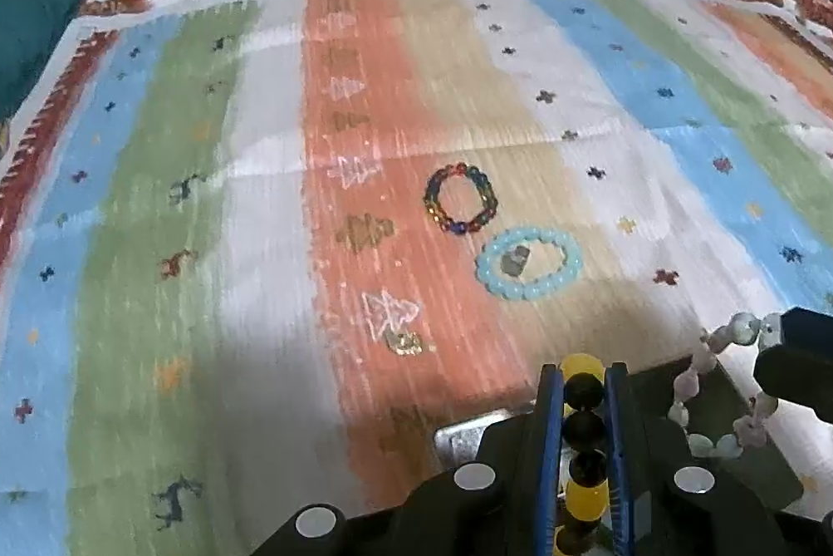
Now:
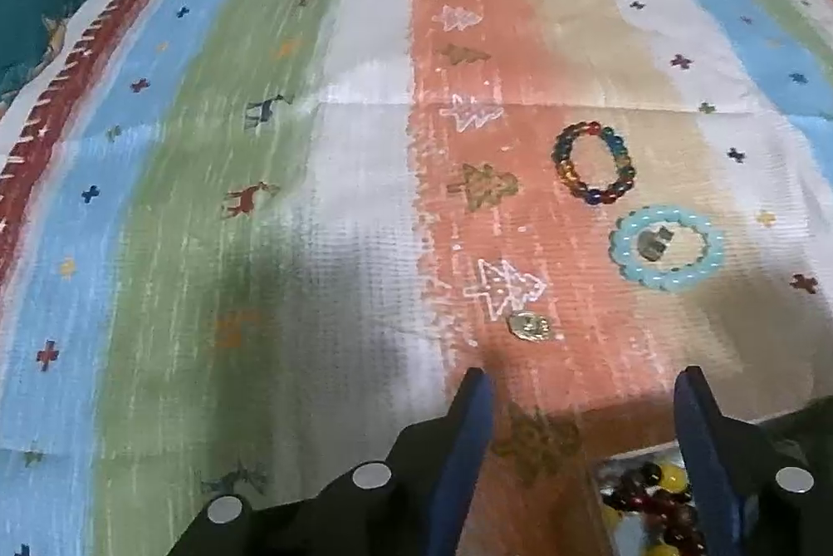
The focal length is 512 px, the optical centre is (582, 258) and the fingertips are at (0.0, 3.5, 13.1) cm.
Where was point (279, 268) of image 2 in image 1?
[203, 318]
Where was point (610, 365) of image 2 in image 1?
[477, 368]
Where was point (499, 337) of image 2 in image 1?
[379, 353]
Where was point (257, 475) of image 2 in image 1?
[196, 488]
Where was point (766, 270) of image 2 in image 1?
[626, 270]
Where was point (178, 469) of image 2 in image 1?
[135, 493]
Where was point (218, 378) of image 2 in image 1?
[162, 414]
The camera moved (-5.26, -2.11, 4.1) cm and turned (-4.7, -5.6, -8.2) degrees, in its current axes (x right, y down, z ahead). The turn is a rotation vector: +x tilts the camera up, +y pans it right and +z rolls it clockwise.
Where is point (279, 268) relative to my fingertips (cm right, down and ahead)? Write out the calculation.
In image 1: (203, 318)
Lens distortion: large, but it mostly cancels out here
Without the rotation = (203, 318) rotated by (4.7, 5.6, 8.2) degrees = (275, 226)
Parallax in y = 226 - 268 = -42 px
Pixels from centre = 226 - 258 = -32 px
Depth = (focal length * move down - pixels from centre * move ahead) / parallax = (512 * (-2.11) - (-32) * 4.1) / (-42) = (-1080.32 - (-131.2)) / (-42) = -949.12 / (-42) = 22.6 cm
Right of the camera ~ -15.3 cm
Down from the camera ~ 0.5 cm
From the fingertips = (right, down, depth) - fingertips = (-15.3, 0.5, 22.6) - (0.0, 3.5, 13.1) = (-15.3, -3.0, 9.5) cm
Between the fingers? no
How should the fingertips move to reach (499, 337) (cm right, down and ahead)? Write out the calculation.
In image 1: (379, 353)
Lens distortion: too large to triangulate
Estimated depth ~ 24.3 cm
Right of the camera = (x - centre x) * depth / focal length = (499 - 582) * 24.3 / 512 = -3.9 cm
Down from the camera = (y - centre y) * depth / focal length = (337 - 258) * 24.3 / 512 = 3.7 cm
From the fingertips = (right, down, depth) - fingertips = (-3.9, 3.7, 24.3) - (0.0, 3.5, 13.1) = (-3.9, 0.2, 11.2) cm
Between the fingers? no
